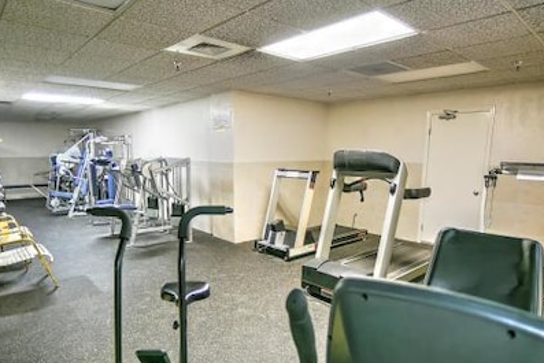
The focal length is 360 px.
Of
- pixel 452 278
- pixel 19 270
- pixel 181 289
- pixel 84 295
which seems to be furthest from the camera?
pixel 19 270

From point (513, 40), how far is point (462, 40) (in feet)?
1.22

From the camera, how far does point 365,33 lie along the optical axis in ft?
9.30

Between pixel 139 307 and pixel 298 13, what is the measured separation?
2607 millimetres

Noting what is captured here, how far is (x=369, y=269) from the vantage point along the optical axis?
11.2 feet

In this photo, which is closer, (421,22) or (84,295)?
(421,22)

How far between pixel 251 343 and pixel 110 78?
348 centimetres

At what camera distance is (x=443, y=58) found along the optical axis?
3.35 meters

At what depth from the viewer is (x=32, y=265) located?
4.25m

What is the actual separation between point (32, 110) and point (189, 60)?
566 cm

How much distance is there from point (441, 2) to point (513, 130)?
9.54 feet

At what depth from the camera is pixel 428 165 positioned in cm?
508

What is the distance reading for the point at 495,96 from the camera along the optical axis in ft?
14.8

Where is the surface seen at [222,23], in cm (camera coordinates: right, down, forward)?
(-34, -106, 255)

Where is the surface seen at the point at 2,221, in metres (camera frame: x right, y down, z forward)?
(-3.01, 0.46, 3.91)

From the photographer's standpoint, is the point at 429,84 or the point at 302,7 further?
the point at 429,84

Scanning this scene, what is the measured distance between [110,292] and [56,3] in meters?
2.45

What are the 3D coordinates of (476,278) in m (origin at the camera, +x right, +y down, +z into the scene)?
(0.89, 0.43, 1.53)

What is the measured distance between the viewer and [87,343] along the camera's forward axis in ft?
8.02

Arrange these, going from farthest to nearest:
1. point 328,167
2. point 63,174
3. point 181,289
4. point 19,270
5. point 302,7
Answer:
point 63,174 > point 328,167 > point 19,270 > point 302,7 > point 181,289

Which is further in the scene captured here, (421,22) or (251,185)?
(251,185)

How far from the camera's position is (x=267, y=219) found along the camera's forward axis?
199 inches

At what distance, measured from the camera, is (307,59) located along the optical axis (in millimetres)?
3496
